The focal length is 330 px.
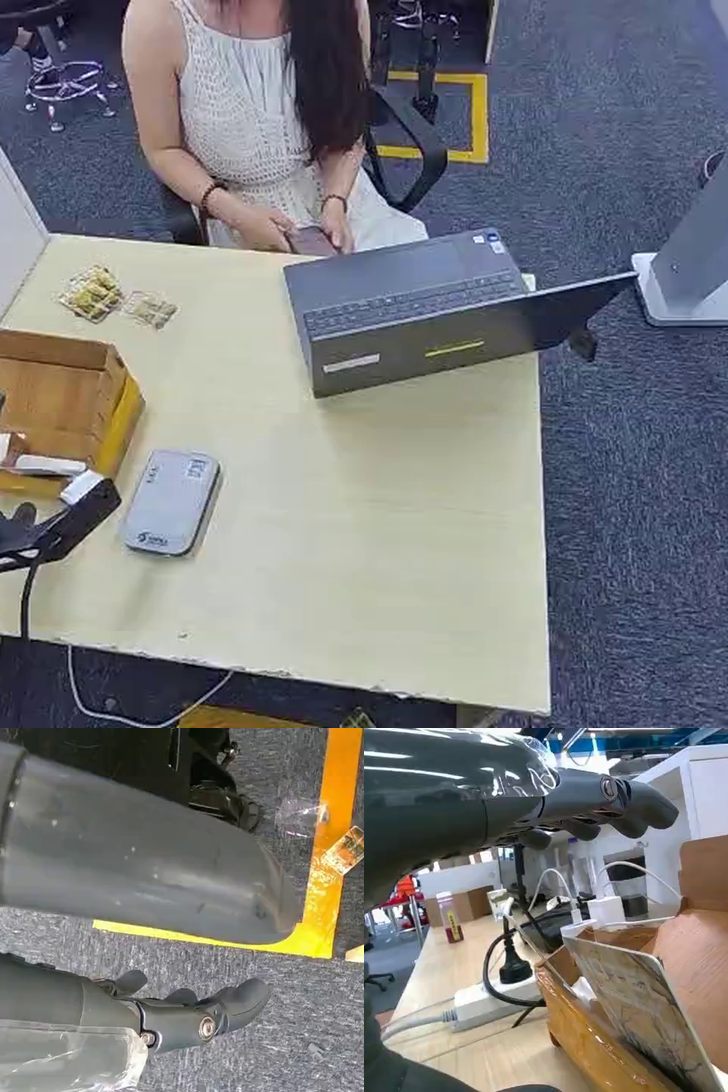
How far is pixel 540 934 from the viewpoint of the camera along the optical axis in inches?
20.72

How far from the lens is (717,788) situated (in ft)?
1.229

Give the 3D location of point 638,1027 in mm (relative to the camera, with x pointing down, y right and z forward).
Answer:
(41, 32, 110)

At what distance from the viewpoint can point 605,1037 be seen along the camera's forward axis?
0.474 ft

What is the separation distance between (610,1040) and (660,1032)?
47 mm

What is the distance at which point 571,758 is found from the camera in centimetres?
386.4

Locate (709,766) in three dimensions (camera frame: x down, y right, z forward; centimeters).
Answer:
(-17.5, 19.7, 36.8)

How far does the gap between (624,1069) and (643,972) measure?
0.068 m

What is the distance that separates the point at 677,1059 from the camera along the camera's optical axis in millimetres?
96

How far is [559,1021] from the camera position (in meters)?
0.224

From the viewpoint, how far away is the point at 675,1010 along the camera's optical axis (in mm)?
81

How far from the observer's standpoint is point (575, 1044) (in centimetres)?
19.5

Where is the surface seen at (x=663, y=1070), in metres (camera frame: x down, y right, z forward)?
(0.059, 0.043, 0.113)

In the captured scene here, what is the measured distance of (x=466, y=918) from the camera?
129.7cm
